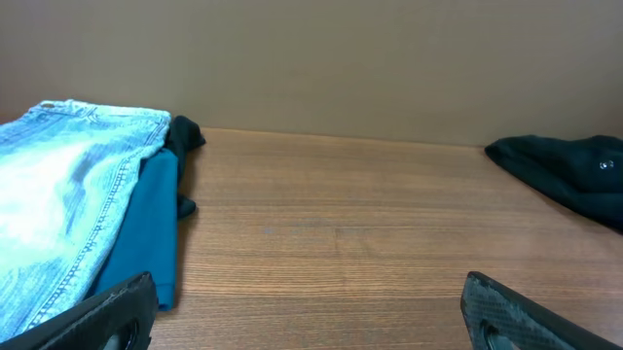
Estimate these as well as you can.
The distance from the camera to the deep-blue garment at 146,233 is 30.6 centimetres.
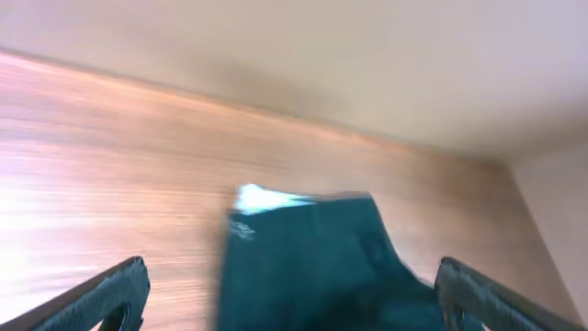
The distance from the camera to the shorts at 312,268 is 37.6 centimetres.
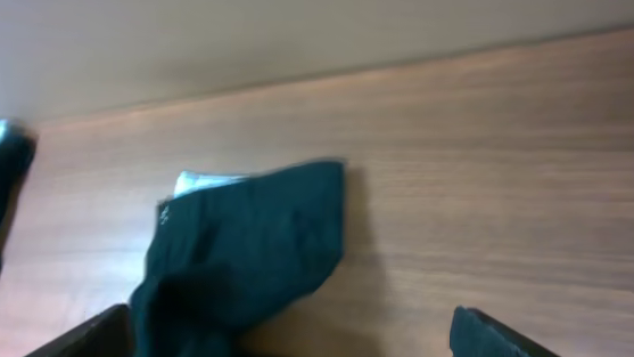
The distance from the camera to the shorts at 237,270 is 37.8 centimetres.
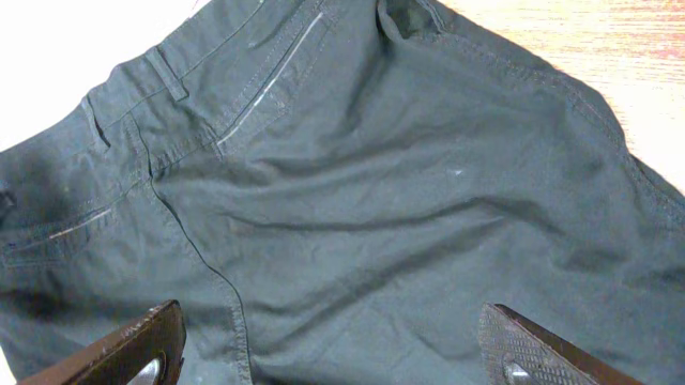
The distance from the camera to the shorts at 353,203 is 25.6 centimetres.
